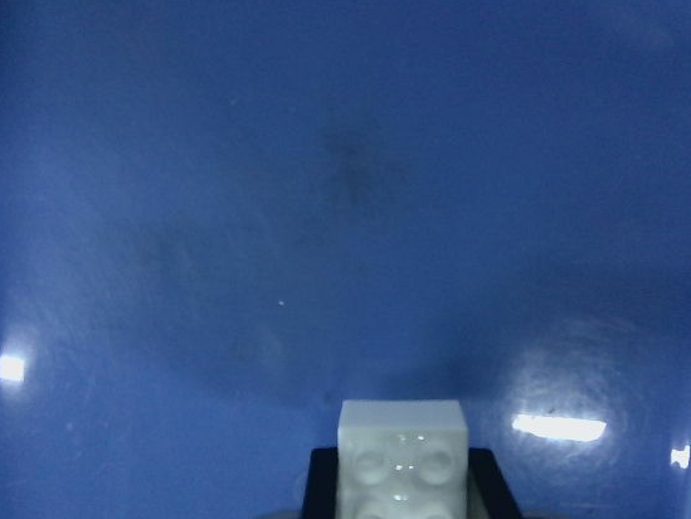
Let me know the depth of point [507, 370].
Approx. 17.1 cm

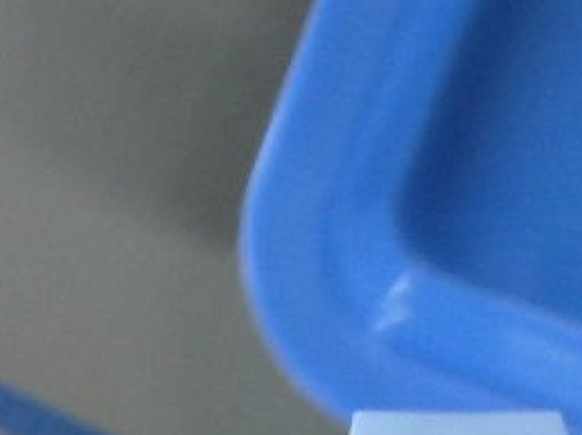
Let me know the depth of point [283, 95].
Approx. 18.9 cm

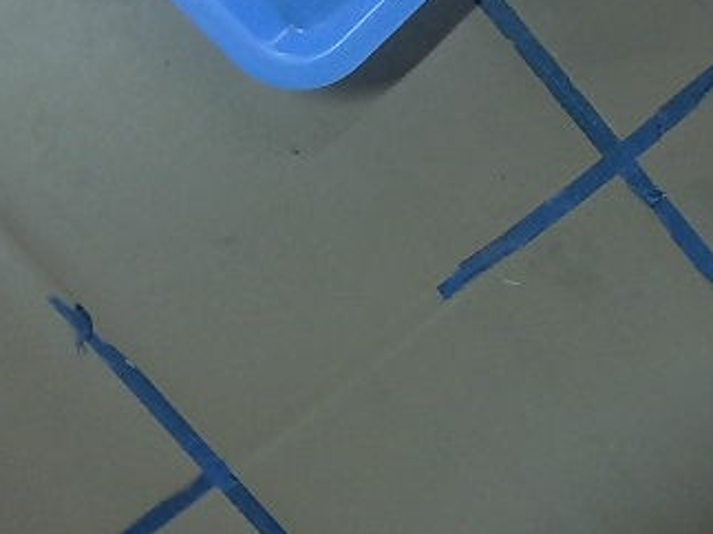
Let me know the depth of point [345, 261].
Approx. 47.2 cm

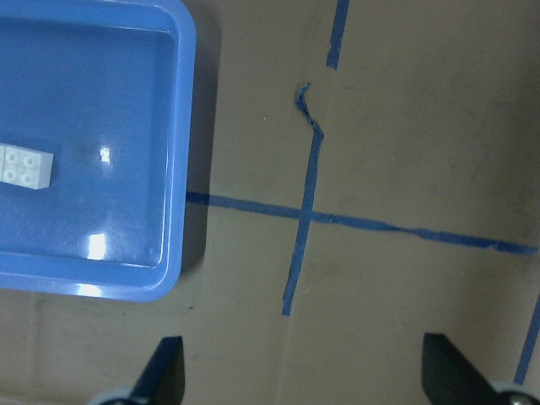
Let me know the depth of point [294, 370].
Approx. 39.1 cm

